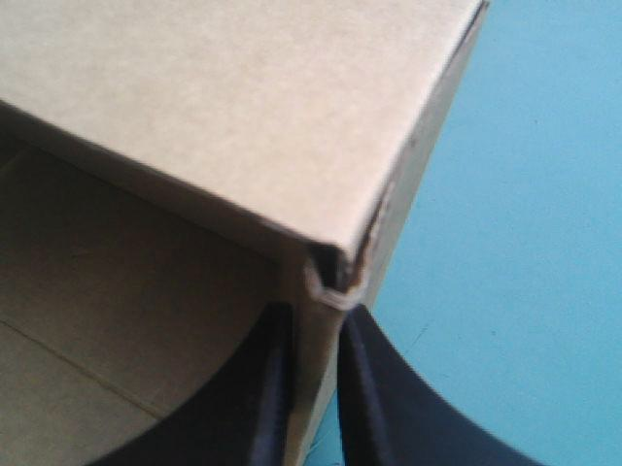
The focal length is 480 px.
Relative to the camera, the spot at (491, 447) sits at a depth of 6.4 cm.
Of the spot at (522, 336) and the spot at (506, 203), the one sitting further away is the spot at (506, 203).
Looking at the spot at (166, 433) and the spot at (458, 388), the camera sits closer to the spot at (166, 433).
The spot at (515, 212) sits 30.5 cm from the camera.
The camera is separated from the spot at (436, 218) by 30.2 cm.
